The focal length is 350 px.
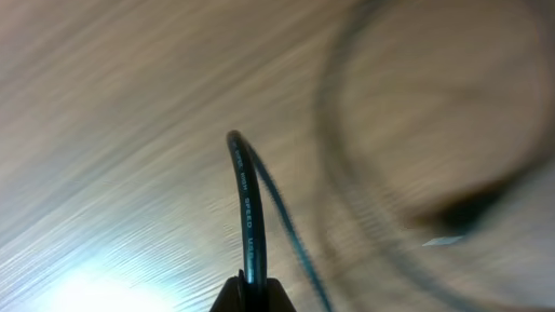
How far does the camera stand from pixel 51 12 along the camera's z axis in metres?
0.303

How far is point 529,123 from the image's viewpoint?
20.6 cm

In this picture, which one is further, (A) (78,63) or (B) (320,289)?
(A) (78,63)

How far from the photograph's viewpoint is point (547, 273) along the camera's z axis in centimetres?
19.3

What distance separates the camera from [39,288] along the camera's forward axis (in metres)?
0.263

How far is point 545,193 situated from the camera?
0.652 feet

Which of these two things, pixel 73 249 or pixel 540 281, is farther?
pixel 73 249

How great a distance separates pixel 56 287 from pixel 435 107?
303mm

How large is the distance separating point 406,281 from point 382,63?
13.5 centimetres

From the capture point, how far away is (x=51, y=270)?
0.864 ft

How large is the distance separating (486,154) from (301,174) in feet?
0.352

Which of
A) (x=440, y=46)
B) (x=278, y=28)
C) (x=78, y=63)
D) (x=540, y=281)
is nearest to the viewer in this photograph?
(x=540, y=281)

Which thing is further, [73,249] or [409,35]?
[73,249]

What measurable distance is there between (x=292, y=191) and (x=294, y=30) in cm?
11.2

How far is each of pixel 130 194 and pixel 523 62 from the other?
0.887 feet

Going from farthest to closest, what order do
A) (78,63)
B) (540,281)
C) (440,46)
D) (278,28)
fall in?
(78,63)
(278,28)
(440,46)
(540,281)

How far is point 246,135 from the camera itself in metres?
0.243

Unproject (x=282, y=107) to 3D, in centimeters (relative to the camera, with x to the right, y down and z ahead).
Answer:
(0.3, -3.3, 24.0)

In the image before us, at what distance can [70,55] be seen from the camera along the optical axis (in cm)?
29.1

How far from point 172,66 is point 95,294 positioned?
182mm

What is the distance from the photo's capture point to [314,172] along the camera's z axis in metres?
0.229

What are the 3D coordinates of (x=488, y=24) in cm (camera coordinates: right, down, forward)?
(12.6, -7.9, 21.9)

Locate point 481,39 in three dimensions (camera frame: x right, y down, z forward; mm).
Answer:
(122, -70, 219)
